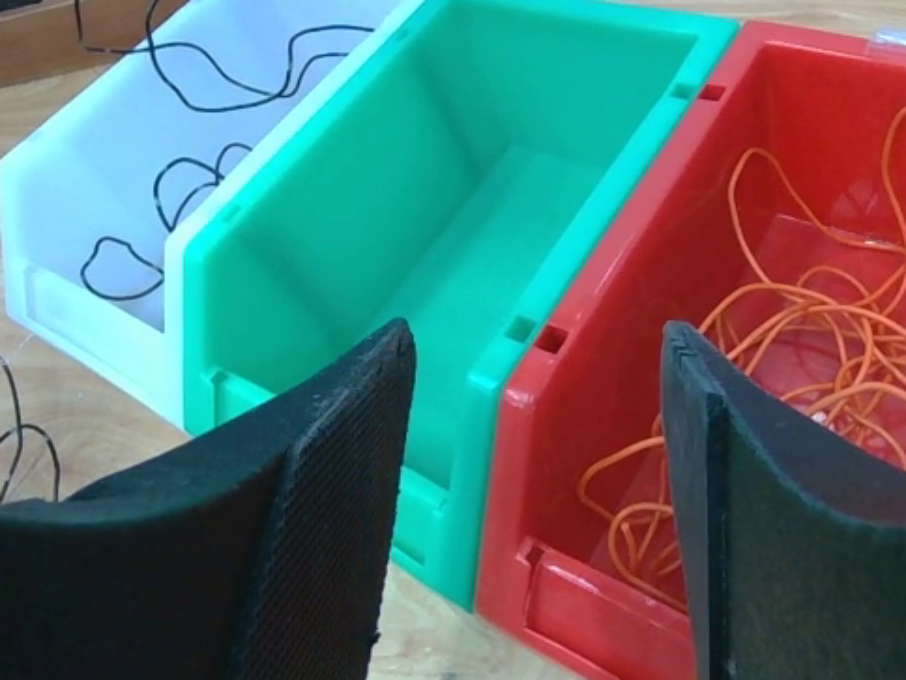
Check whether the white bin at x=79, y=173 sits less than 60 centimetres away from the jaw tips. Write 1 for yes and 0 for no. 1
